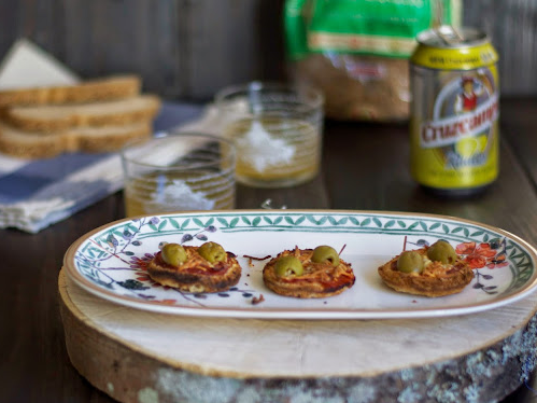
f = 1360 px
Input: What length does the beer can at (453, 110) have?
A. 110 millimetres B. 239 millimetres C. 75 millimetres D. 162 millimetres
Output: A. 110 millimetres
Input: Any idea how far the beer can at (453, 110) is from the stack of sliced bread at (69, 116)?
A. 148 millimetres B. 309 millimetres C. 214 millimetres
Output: B. 309 millimetres
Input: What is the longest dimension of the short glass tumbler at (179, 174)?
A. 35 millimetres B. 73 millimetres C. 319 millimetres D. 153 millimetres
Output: B. 73 millimetres
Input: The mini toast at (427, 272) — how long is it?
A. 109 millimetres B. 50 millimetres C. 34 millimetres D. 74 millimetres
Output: B. 50 millimetres
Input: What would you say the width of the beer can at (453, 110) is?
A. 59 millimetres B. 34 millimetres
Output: A. 59 millimetres
